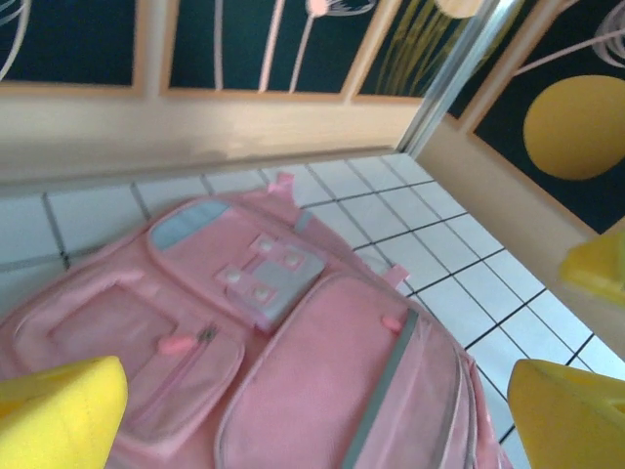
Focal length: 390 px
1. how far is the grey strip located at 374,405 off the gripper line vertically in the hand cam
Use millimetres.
Down by 175 mm.
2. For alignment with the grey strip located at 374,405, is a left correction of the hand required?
No.
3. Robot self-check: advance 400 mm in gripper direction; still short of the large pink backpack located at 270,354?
No.
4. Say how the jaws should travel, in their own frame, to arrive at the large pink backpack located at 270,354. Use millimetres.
Left by 36 mm, then down by 157 mm, then forward by 174 mm.
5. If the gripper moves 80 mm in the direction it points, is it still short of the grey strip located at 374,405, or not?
Yes.
